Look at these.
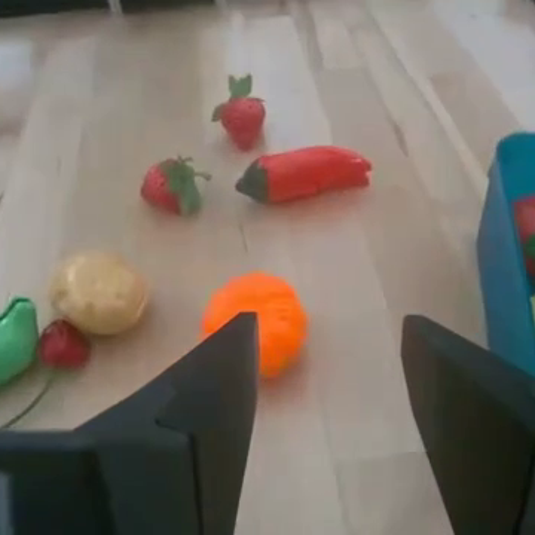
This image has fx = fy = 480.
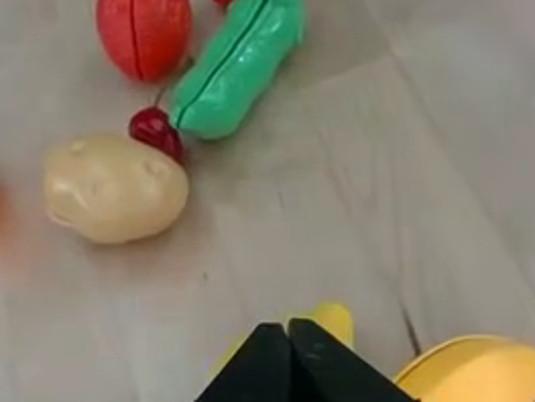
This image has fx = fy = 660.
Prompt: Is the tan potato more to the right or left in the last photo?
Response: left

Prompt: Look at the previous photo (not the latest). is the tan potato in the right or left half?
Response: left

